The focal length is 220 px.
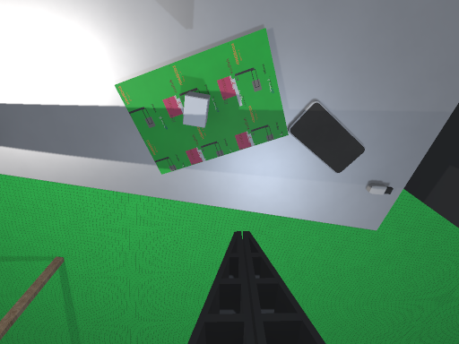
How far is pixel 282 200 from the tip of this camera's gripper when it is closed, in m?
0.332

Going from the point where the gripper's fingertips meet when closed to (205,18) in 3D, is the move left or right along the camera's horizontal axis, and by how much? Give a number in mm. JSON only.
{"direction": "left", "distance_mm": 41}

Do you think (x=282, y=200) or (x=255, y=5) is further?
(x=282, y=200)

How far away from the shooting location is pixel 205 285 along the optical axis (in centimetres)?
154.8

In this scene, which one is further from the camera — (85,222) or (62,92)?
(85,222)

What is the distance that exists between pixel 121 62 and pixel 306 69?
285mm

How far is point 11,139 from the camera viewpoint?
385 millimetres

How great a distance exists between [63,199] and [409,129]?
4.912 ft

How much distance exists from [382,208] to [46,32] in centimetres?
66.8

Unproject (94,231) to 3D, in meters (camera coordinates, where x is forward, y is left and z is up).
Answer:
(1.312, 0.808, -0.357)

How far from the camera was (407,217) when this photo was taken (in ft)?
4.281

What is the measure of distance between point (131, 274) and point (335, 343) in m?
1.842

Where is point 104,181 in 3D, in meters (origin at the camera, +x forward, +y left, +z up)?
(0.426, 0.243, -0.018)

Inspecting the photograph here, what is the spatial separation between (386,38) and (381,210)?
327 millimetres

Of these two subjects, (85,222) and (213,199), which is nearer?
(213,199)

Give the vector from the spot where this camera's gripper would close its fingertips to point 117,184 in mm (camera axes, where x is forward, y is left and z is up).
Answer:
(292, 226, 19)

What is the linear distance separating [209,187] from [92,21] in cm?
31.3

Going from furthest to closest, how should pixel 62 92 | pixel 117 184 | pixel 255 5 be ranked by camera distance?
pixel 117 184 → pixel 62 92 → pixel 255 5

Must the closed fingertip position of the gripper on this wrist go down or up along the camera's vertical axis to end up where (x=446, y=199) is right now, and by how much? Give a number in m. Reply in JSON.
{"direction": "down", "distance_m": 0.038}

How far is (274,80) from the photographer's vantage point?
0.340 meters

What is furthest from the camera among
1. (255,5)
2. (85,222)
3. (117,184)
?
(85,222)

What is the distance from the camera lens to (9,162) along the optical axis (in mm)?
404

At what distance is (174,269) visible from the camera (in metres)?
1.469

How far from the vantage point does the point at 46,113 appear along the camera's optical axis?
0.366 meters

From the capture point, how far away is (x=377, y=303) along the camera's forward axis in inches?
66.19

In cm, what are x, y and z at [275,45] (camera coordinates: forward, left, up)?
(32.7, -6.9, 18.9)

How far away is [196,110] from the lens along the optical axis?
0.312 m
